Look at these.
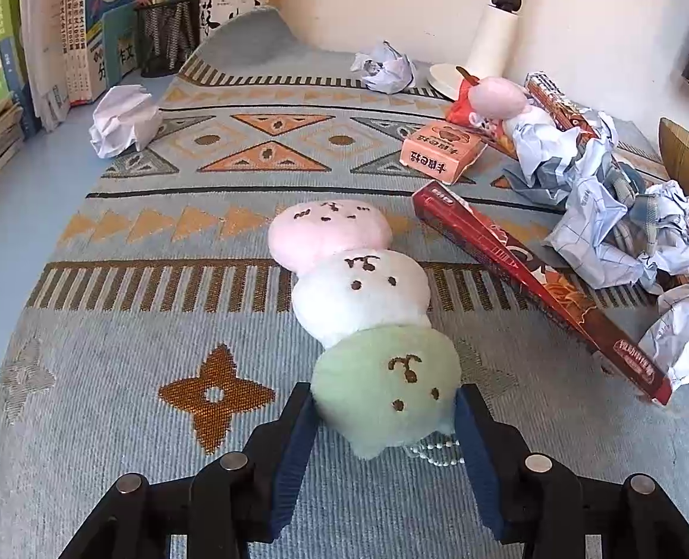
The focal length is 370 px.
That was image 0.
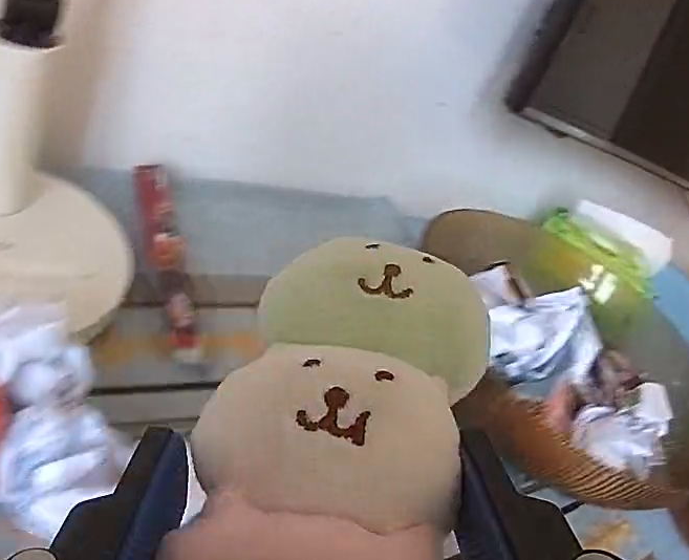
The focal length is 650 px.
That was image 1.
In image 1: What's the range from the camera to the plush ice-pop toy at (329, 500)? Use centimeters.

About 9.6 cm from the camera.

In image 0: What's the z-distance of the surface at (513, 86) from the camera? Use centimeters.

Somewhere near 21.4 cm.

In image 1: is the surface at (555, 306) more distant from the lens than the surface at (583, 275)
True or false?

false

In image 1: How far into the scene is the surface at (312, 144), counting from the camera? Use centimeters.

49.9 cm from the camera.

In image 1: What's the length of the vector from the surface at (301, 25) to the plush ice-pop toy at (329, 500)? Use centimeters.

That's roughly 38.9 cm.

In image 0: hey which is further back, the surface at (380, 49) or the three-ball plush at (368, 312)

The surface at (380, 49), it's more distant.

